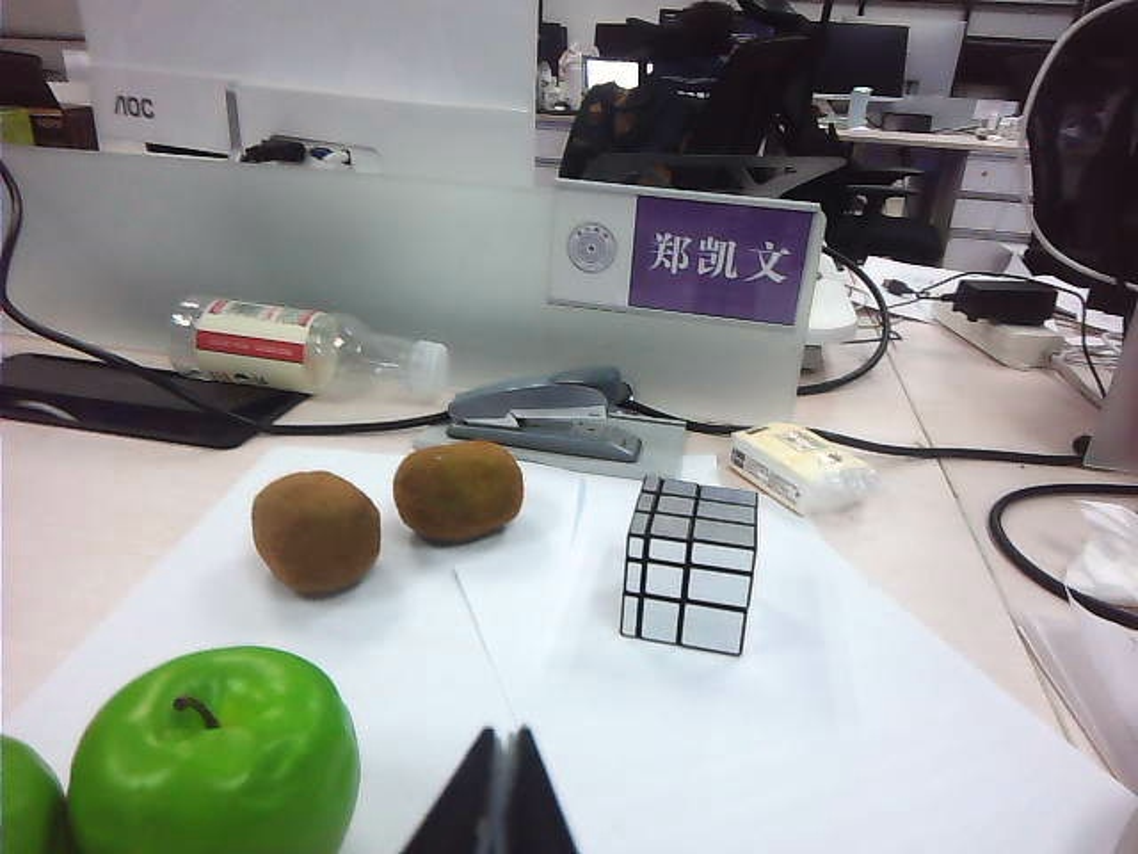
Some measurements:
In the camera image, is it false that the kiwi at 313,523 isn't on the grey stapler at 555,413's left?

yes

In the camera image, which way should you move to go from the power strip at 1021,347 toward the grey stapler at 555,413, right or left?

left

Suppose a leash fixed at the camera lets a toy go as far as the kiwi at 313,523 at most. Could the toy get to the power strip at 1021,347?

no

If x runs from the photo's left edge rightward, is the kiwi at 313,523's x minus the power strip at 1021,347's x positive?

no

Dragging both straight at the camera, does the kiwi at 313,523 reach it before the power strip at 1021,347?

yes

